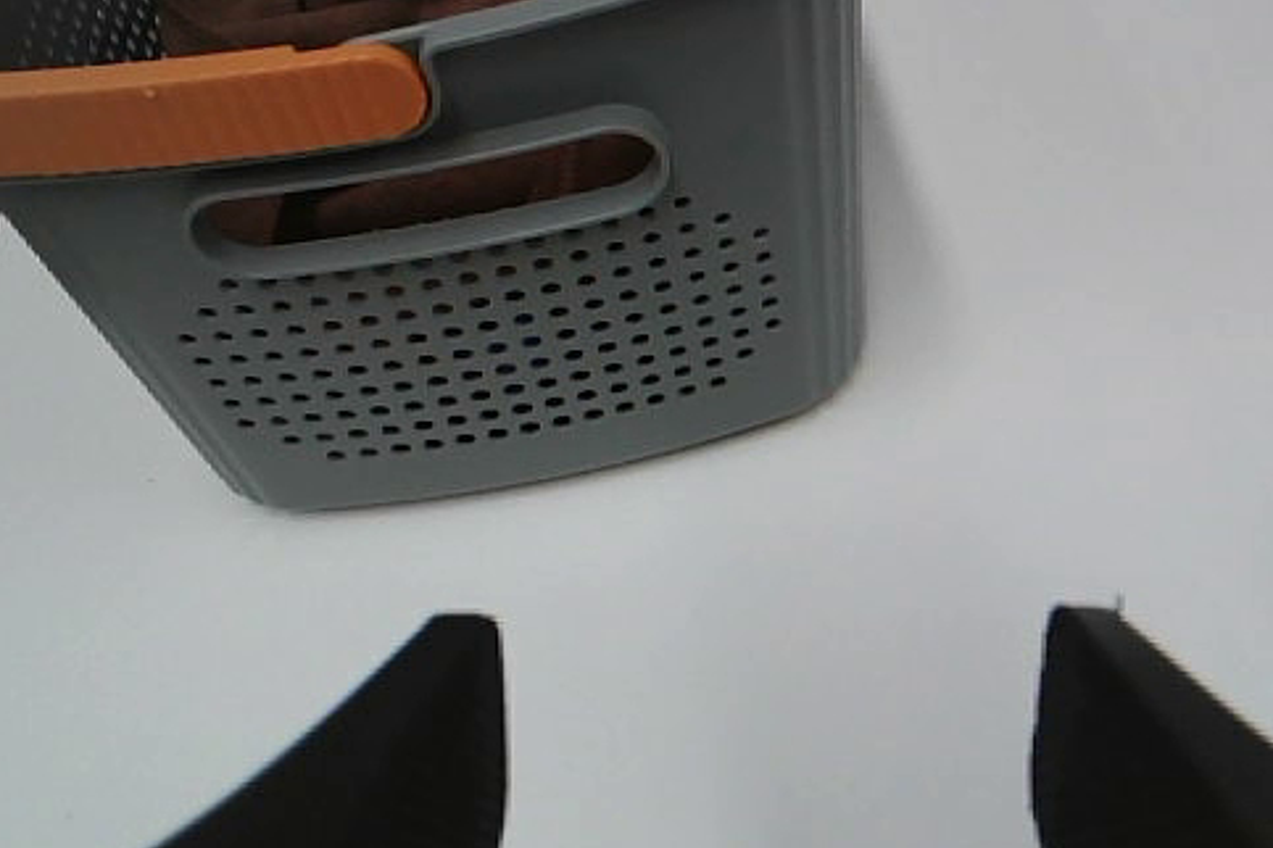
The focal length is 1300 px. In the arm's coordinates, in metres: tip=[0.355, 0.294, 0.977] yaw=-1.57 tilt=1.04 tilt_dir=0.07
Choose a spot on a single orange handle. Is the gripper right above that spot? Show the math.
Single orange handle: at (164, 117)
Spot straight below the gripper: below the image
Offset right in the image ~ -0.141 m
Offset up in the image ~ 0.175 m
Image right, in the arm's axes = (cos(yaw), sin(yaw)) = (cos(-1.57), sin(-1.57)) = (0.001, -1.000)
Image up, in the arm's axes = (-sin(yaw), cos(yaw)) = (1.000, 0.001)
Move = offset right * image right + offset up * image up = -0.141 * (0.001, -1.000) + 0.175 * (1.000, 0.001) = (0.175, 0.141) m
Goal = tip + move = (0.355, 0.294) + (0.175, 0.141) = (0.530, 0.435) m
Distance to move = sqrt(0.175**2 + 0.141**2) = 0.225 m
Lined up (within 0.02 m)? 0.225 >= 0.02, so no
